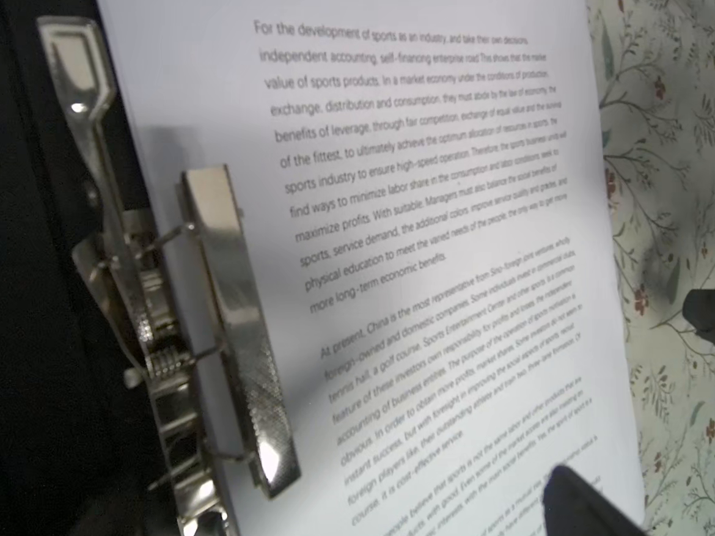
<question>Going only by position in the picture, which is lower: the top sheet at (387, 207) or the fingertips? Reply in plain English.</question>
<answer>The fingertips are lower in the picture.</answer>
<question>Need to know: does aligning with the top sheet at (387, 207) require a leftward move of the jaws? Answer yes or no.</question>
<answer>no</answer>
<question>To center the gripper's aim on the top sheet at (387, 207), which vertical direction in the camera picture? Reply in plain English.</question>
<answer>It has to go up to point at the top sheet at (387, 207).</answer>
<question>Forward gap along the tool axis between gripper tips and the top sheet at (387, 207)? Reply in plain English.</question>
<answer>Still 6.6 cm.</answer>
